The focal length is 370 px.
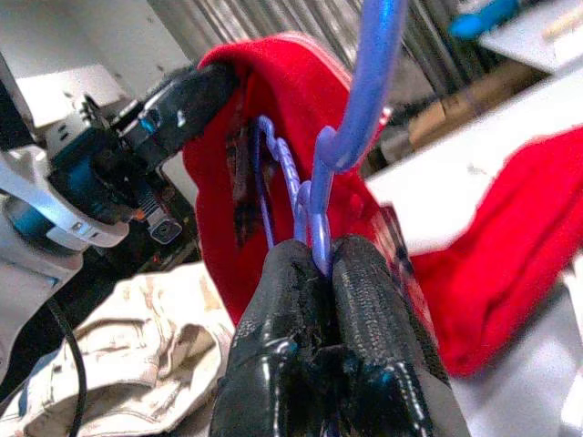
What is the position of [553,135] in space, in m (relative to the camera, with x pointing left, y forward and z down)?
(-0.256, 0.361, -0.079)

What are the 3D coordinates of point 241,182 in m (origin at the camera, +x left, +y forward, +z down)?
(0.031, 0.221, -0.020)

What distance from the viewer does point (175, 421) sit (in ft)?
1.31

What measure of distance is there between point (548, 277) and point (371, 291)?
24.8cm

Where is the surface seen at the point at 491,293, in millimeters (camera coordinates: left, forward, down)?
(-146, 271, 58)

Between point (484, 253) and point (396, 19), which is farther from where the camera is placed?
point (484, 253)

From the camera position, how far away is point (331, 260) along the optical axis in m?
0.08

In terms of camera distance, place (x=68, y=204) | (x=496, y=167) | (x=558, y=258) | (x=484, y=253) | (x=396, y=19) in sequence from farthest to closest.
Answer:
(x=496, y=167)
(x=484, y=253)
(x=558, y=258)
(x=68, y=204)
(x=396, y=19)

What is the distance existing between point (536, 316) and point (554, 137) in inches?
7.52

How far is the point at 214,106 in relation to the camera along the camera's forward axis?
8.05 inches

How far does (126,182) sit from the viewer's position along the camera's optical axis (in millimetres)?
219

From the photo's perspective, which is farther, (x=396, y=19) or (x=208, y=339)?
(x=208, y=339)

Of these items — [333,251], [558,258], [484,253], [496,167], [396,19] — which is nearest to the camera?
[396,19]

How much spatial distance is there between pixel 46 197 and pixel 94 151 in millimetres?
33

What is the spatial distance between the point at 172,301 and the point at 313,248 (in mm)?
601

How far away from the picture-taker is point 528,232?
0.29 metres

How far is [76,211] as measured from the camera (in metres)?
0.20

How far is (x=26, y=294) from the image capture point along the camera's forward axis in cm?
20.8

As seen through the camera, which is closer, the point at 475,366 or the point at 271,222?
the point at 271,222

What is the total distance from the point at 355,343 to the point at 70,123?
205 millimetres

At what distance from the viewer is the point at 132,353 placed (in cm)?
49.8

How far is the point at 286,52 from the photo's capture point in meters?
0.19

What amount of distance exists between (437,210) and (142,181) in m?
0.39
